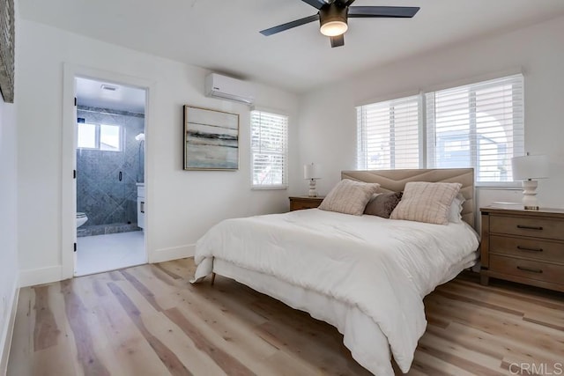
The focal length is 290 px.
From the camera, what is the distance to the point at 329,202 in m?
3.45

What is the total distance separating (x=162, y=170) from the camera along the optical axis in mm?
3578

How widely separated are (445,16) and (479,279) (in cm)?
260

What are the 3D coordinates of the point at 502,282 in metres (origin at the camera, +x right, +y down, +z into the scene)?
(2.18, 0.93, 2.83)

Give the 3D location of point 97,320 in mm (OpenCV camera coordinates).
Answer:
(-1338, 958, 2072)

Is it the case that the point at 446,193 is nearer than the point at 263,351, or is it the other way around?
the point at 263,351

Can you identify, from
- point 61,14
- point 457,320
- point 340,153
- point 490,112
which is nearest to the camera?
point 457,320

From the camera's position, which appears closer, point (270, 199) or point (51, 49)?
point (51, 49)

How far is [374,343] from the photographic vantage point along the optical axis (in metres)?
1.41

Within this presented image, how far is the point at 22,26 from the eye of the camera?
8.80ft

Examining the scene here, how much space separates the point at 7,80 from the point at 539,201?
4232mm

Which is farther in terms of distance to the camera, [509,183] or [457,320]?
[509,183]

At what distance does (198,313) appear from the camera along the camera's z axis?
2186 millimetres

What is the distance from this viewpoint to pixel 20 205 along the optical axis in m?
2.69

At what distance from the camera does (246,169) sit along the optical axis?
442cm

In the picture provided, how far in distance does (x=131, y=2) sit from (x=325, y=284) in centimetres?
274

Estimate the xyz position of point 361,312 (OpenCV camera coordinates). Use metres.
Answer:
(0.41, 0.65, 1.49)

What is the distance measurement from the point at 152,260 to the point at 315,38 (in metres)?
3.17

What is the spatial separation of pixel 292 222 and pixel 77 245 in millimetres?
3821

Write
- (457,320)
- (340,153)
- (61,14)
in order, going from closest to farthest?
(457,320), (61,14), (340,153)

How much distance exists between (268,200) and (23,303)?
3.15 m

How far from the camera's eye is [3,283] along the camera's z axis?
1689 mm

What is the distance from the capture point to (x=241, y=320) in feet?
6.87
